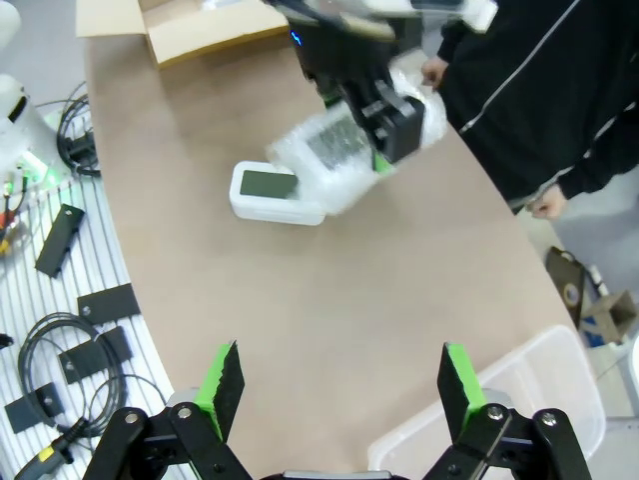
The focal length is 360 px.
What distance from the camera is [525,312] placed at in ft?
1.676

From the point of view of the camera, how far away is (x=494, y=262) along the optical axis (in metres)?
0.533

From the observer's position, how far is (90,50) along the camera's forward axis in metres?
0.606

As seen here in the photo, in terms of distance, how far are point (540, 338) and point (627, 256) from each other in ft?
6.972

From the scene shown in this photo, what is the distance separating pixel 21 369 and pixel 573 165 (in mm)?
1193

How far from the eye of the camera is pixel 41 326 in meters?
0.539

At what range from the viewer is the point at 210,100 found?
580mm

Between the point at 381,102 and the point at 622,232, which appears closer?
the point at 381,102

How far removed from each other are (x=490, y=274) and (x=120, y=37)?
883 mm

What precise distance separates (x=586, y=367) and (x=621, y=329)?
1.529 metres

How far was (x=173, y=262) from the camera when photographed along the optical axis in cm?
47.9

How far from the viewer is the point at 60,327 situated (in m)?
0.533

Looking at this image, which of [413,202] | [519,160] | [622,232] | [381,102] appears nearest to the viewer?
[381,102]

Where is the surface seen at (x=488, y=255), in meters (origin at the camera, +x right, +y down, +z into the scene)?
(0.270, 0.012, 0.536)

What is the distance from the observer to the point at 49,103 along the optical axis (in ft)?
4.813

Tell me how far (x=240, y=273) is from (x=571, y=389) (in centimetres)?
51.2

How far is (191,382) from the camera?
0.427m

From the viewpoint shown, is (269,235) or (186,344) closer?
(186,344)

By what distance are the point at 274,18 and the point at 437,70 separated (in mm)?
430

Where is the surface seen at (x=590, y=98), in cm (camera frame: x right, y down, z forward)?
(45.0, -24.8, 44.4)

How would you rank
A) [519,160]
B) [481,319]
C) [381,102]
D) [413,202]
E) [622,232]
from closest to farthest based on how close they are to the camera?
[381,102] < [481,319] < [413,202] < [519,160] < [622,232]

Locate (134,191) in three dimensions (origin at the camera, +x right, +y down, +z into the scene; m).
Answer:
(-0.287, -0.088, 0.508)

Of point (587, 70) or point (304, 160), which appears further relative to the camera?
point (587, 70)
